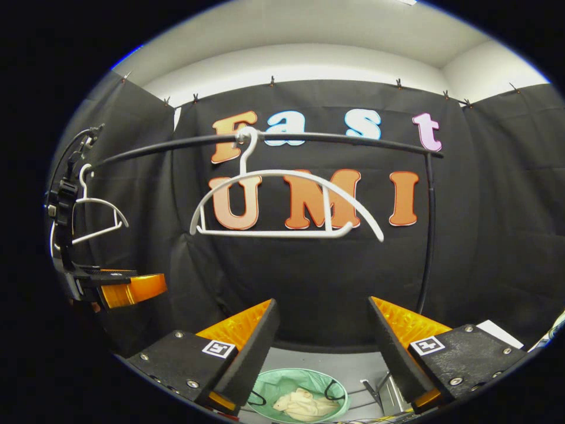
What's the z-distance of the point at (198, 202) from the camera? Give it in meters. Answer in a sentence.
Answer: The estimated depth of the point at (198, 202) from the camera is 1.084 meters.
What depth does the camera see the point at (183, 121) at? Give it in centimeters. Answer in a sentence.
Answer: In this image, the depth of the point at (183, 121) is roughly 110.9 centimeters.
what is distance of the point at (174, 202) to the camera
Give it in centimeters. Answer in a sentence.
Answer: The camera sees the point at (174, 202) at a depth of 106.4 centimeters.
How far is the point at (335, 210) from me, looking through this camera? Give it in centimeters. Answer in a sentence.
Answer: The point at (335, 210) lies at roughly 89.6 centimeters from the camera.
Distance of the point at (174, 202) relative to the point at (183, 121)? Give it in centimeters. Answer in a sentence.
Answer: The distance of the point at (183, 121) from the point at (174, 202) is about 68.3 centimeters.
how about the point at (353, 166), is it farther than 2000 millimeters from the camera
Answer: nope
